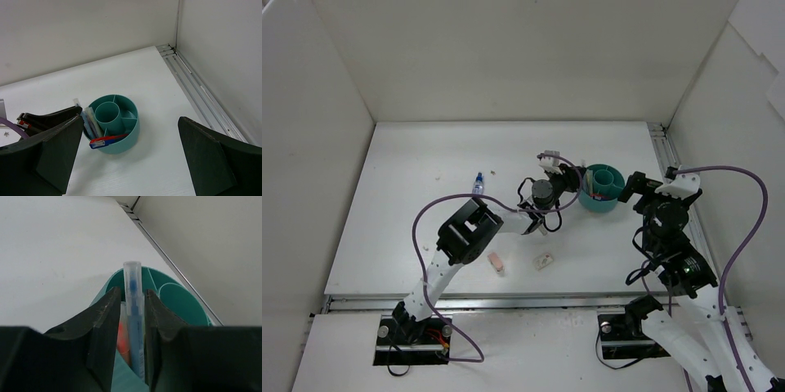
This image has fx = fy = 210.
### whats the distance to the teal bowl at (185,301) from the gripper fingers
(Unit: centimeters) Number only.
9.4

